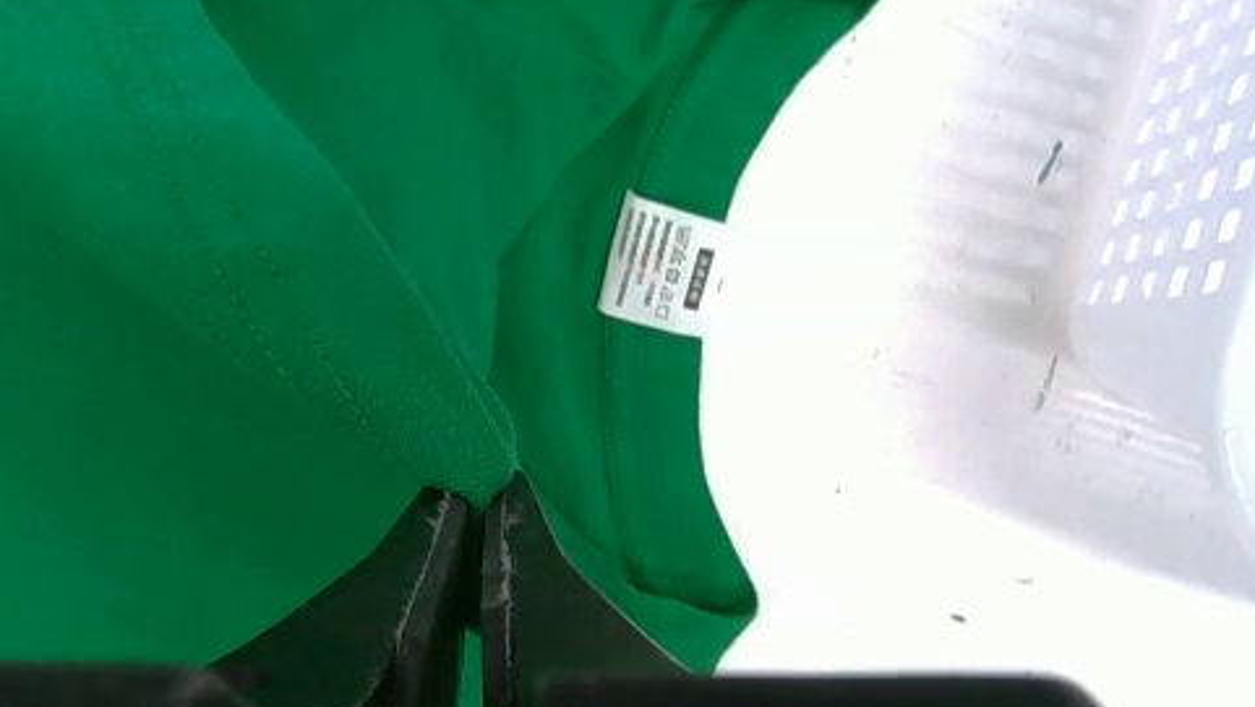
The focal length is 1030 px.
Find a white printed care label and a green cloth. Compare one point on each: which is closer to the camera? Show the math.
White printed care label: pixel (664, 277), depth ≈ 25.0 cm
Green cloth: pixel (288, 74), depth ≈ 22.6 cm
Comparison: 22.6 < 25.0
Closer: green cloth
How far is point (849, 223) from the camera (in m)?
0.27
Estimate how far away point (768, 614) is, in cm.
27.4
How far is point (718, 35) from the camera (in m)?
0.25
